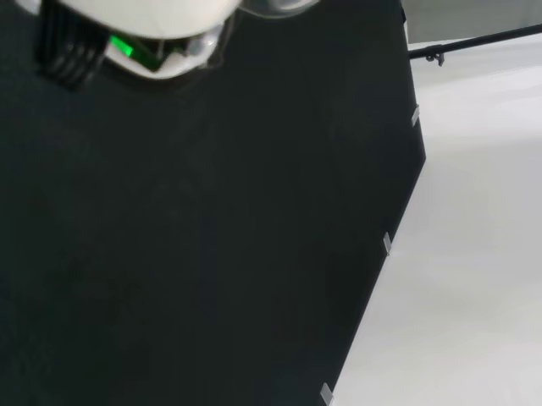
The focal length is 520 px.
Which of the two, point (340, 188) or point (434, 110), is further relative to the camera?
point (434, 110)

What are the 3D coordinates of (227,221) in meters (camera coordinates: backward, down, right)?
(-0.524, 0.018, -0.047)

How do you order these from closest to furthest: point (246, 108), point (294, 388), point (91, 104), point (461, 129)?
point (91, 104), point (246, 108), point (294, 388), point (461, 129)

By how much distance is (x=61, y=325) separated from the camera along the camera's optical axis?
370 millimetres

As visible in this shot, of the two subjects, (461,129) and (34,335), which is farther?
(461,129)

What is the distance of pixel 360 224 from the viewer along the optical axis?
0.818m

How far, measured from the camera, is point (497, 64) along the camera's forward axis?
1.205m

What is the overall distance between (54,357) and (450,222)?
0.735 m

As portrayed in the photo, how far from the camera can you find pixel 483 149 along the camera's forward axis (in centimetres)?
103.2

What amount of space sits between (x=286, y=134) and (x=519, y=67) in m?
0.813

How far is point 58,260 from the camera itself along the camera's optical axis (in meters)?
0.364

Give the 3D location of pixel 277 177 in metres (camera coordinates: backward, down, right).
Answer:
(-0.598, -0.031, 0.004)

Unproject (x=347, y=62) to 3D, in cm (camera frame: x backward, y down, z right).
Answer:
(-72.6, -19.9, 10.4)

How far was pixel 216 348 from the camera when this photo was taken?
527 mm

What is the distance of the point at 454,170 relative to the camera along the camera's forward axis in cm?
101.5

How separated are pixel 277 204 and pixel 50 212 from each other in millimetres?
293

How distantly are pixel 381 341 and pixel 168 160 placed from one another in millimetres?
507

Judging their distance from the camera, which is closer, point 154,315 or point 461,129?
point 154,315

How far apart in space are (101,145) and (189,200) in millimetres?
108

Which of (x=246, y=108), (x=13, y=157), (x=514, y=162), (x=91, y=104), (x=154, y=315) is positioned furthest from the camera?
(x=514, y=162)

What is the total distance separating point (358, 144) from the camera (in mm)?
784

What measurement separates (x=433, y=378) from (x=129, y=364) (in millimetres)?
476

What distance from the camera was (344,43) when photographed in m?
0.710
